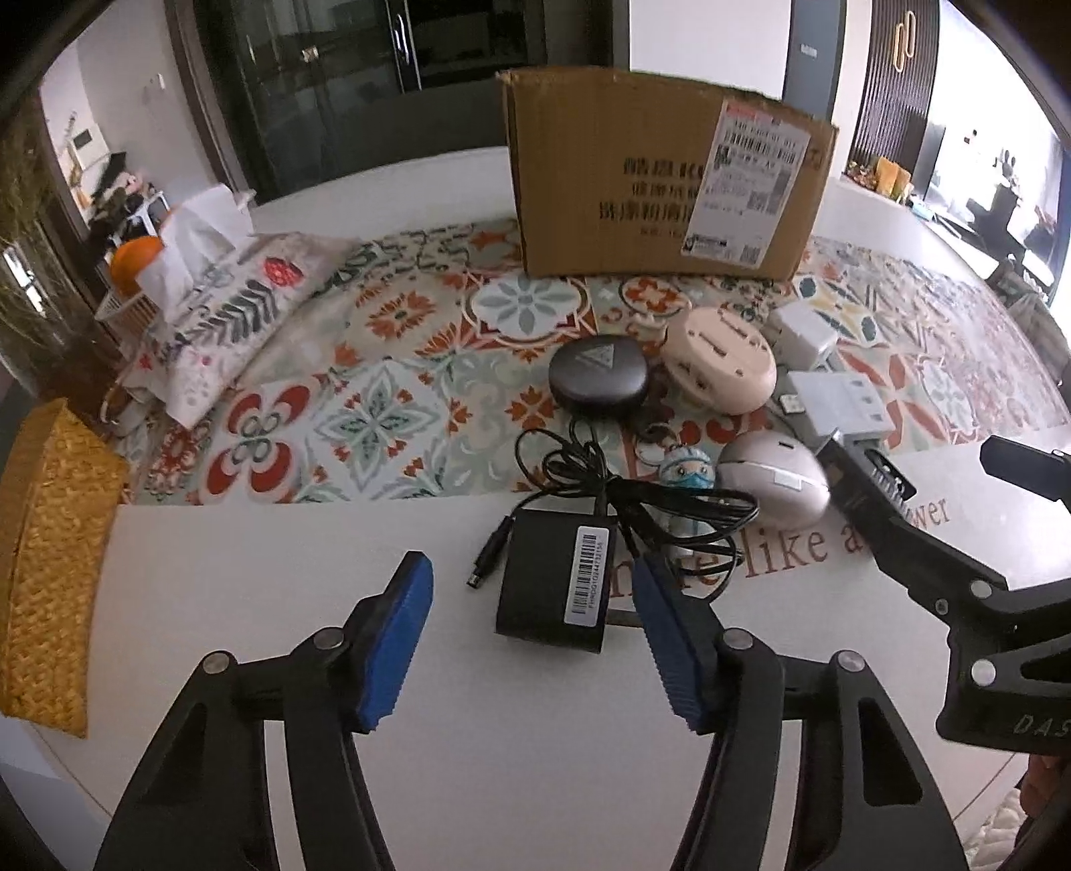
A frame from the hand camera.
I'd like to know which is nearer the camera: the brown cardboard box near (608,149) or the black power adapter near (559,563).
(A) the black power adapter (B) the brown cardboard box
Answer:
A
narrower than 69 mm, the black power adapter near (559,563)?
(A) No (B) Yes
Answer:
B
What distance is the patterned tile-print cloth near (403,382) from the camera at?
(A) 178 mm (B) 249 mm
Answer:
B
